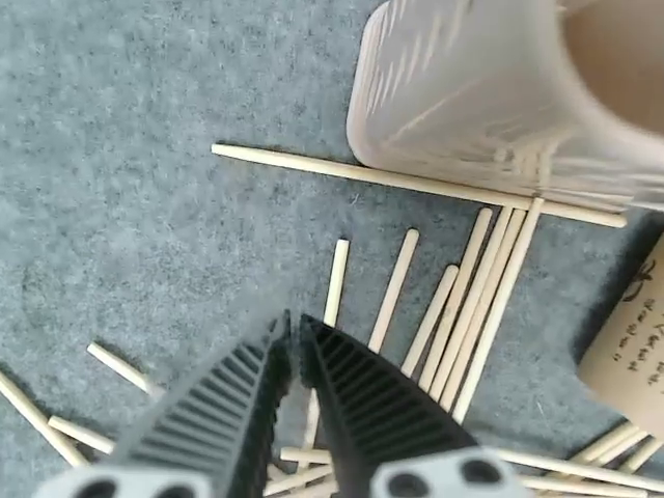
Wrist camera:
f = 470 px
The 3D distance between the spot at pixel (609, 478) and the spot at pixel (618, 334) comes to 85 millimetres.
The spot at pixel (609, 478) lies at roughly 239 millimetres from the camera.
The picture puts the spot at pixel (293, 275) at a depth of 215 millimetres.
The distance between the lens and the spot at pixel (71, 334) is 209 millimetres.
